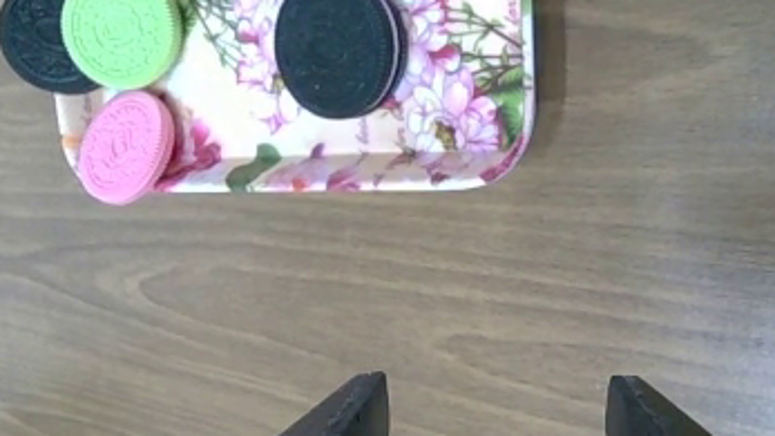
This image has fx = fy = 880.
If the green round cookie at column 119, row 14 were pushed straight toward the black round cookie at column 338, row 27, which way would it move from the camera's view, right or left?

Right.

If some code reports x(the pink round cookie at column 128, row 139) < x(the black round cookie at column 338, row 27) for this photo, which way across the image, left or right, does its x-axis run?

Right.

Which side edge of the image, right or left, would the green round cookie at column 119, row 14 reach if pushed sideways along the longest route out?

Right.

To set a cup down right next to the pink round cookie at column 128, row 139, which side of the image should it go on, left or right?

Left.

